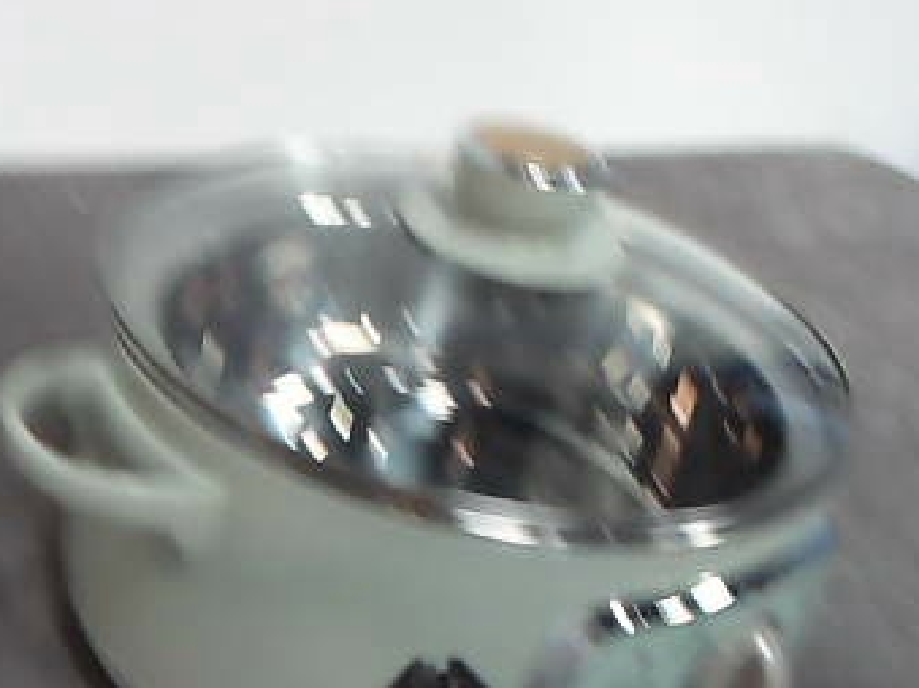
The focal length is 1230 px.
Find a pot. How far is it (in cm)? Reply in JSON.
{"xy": [557, 526], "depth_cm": 30.2}
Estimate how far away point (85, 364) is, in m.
0.347
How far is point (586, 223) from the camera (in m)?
0.361
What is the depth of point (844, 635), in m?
0.524
